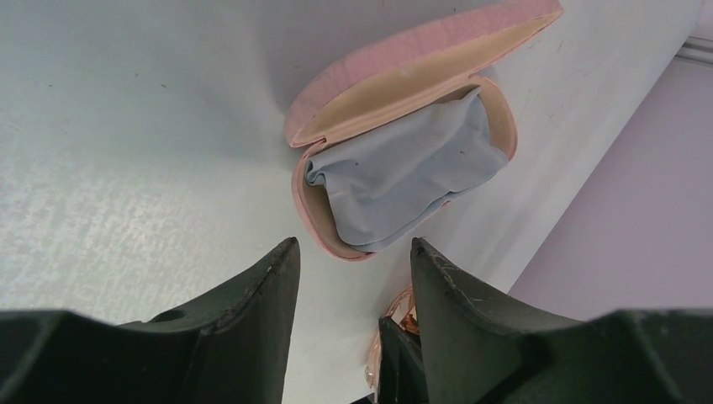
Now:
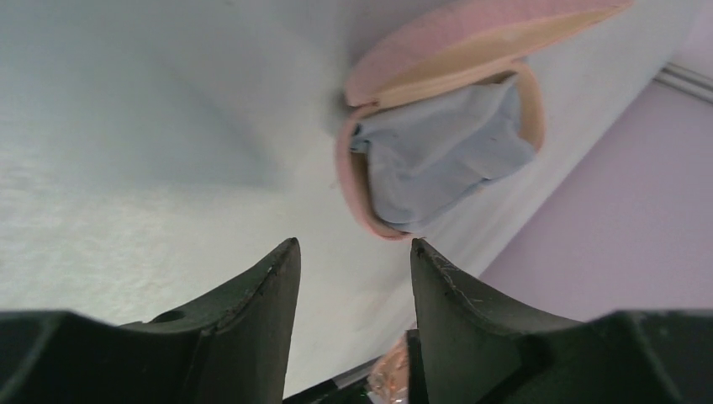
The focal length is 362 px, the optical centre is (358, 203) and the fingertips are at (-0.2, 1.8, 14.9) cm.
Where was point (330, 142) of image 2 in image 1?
[293, 177]
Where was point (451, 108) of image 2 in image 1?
[411, 130]
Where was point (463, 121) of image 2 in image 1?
[426, 140]
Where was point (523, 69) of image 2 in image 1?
[484, 81]
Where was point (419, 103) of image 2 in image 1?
[375, 131]
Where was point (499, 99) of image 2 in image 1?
[464, 113]
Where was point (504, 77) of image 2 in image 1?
[466, 91]
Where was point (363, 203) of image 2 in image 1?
[325, 229]
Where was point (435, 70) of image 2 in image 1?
[379, 100]
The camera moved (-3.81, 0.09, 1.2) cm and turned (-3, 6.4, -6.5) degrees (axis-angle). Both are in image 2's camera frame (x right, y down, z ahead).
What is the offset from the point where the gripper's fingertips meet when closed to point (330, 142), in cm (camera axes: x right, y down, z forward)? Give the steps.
Match in image 1: (293, 177)
Lens distortion: small
Without the rotation = (293, 177) rotated by (3, -6.4, 6.5) degrees = (254, 147)
Shift in x = 254 - 330 = -76 px
Pixels from centre = 254 - 358 = -104 px
Depth = (focal length * move right - pixels from centre * move ahead) / shift = (362 * (-3.81) - (-104) * 1.2) / (-76) = (-1379.22 - (-124.8)) / (-76) = -1254.42 / (-76) = 16.5 cm
Right of the camera = (x - centre x) * depth / focal length = (330 - 358) * 16.5 / 362 = -1.3 cm
Down from the camera = (y - centre y) * depth / focal length = (142 - 203) * 16.5 / 362 = -2.8 cm
From the fingertips = (right, down, depth) - fingertips = (-1.3, -2.8, 16.5) - (-0.2, 1.8, 14.9) = (-1.1, -4.6, 1.6) cm
Between the fingers? no
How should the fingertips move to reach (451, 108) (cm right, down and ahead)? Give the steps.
Match in image 1: (411, 130)
Lens distortion: small
Without the rotation = (411, 130) rotated by (3, -6.4, 6.5) degrees = (380, 115)
Shift in x = 380 - 451 = -71 px
Pixels from centre = 380 - 358 = 22 px
Depth = (focal length * move right - pixels from centre * move ahead) / shift = (362 * (-3.81) - 22 * 1.2) / (-71) = (-1379.22 - 26.4) / (-71) = -1405.62 / (-71) = 19.8 cm
Right of the camera = (x - centre x) * depth / focal length = (451 - 358) * 19.8 / 362 = 5.1 cm
Down from the camera = (y - centre y) * depth / focal length = (108 - 203) * 19.8 / 362 = -5.2 cm
From the fingertips = (right, down, depth) - fingertips = (5.1, -5.2, 19.8) - (-0.2, 1.8, 14.9) = (5.3, -7.0, 4.9) cm
Between the fingers? no
